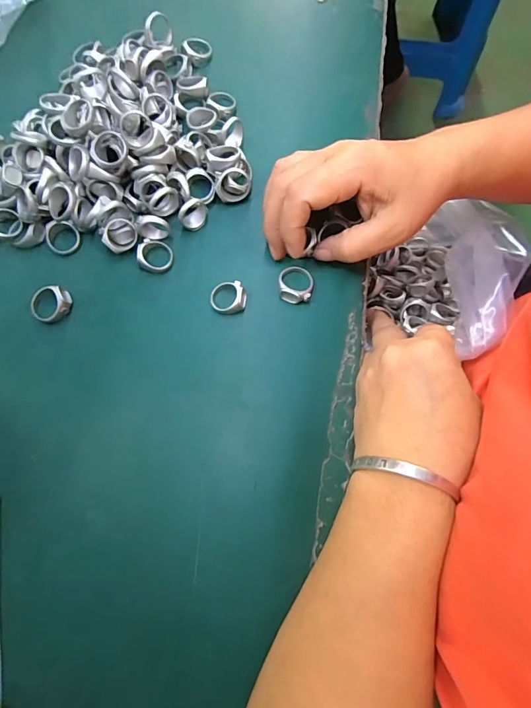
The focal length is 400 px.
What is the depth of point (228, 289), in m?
0.27
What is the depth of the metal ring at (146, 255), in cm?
28.1
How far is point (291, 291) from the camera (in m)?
0.27
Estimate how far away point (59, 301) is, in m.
0.27
